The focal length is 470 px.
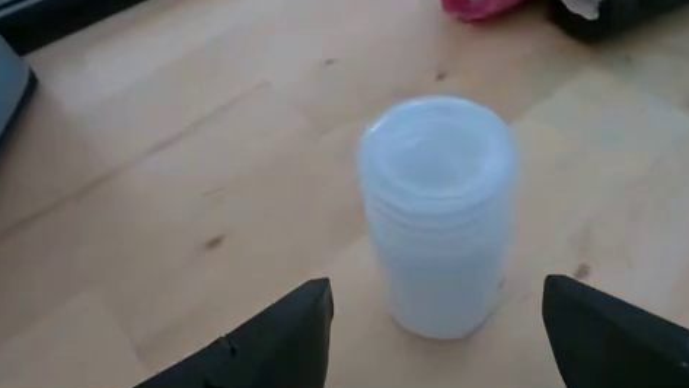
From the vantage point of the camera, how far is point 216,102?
21.1 centimetres

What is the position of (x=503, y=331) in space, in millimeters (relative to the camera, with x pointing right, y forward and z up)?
(45, 129, -39)

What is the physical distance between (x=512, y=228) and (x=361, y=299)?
2.13 inches

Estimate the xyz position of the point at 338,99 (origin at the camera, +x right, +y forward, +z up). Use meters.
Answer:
(-0.002, 0.202, 0.039)

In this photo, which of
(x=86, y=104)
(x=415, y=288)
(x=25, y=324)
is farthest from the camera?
(x=86, y=104)

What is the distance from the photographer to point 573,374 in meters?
0.087

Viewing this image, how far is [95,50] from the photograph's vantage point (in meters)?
0.250

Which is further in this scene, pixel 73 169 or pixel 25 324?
pixel 73 169

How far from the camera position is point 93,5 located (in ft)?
0.887

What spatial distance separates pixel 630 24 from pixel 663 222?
93 millimetres

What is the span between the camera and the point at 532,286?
0.136m

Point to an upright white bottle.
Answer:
(439, 216)

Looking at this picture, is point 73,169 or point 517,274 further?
point 73,169

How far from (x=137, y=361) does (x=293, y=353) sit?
8.5 centimetres

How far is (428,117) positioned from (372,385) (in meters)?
0.074

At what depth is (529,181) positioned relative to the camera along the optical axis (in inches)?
6.33

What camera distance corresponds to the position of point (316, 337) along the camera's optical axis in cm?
9.1

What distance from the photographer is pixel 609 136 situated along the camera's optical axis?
168mm
